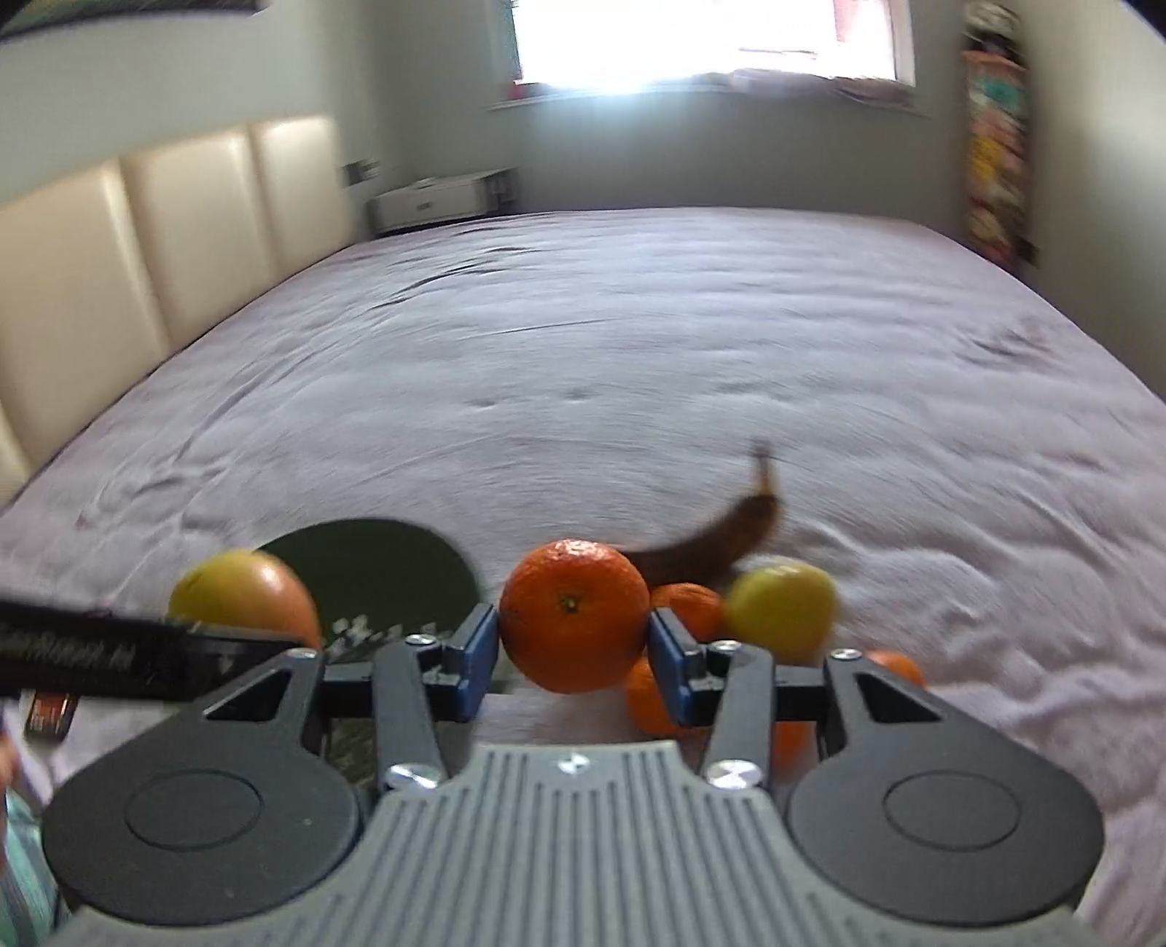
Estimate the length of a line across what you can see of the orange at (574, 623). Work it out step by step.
Actual size: about 4.1 cm
Edge pixels: (574, 540), (574, 692)
Size in the image = 692 - 540 = 152 px
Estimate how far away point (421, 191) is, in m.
1.861
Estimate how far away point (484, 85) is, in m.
1.868
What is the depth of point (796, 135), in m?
1.758
